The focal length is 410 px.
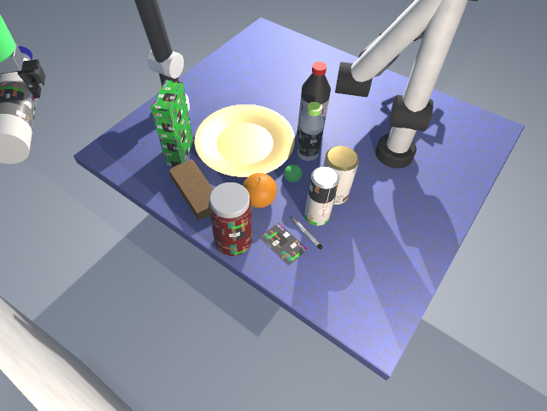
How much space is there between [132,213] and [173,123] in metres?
1.13

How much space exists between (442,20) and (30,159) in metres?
2.00

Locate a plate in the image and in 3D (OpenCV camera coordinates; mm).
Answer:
(244, 140), at (-70, -157, 1003)

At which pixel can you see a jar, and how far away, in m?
(231,218), 0.716 m

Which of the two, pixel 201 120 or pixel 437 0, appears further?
pixel 201 120

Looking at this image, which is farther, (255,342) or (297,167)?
(255,342)

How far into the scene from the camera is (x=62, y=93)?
2326 mm

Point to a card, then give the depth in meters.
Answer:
[283, 243], 0.844 meters

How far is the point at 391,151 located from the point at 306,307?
41.9 centimetres

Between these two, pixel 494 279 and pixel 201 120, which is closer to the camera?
pixel 201 120

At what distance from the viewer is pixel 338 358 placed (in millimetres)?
1530

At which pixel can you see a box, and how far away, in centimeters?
(192, 187), 88.3 centimeters

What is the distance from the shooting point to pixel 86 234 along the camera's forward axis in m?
1.79

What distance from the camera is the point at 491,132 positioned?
1051 millimetres

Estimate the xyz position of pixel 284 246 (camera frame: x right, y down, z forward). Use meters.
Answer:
(0.021, 0.082, 0.840)

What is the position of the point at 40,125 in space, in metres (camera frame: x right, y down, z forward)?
(-1.255, -0.430, 2.173)

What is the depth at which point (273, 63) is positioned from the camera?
1.19m

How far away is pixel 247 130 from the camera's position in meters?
1.02

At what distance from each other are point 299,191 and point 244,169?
13.3 centimetres

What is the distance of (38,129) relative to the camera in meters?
2.15

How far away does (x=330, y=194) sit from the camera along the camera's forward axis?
30.89 inches
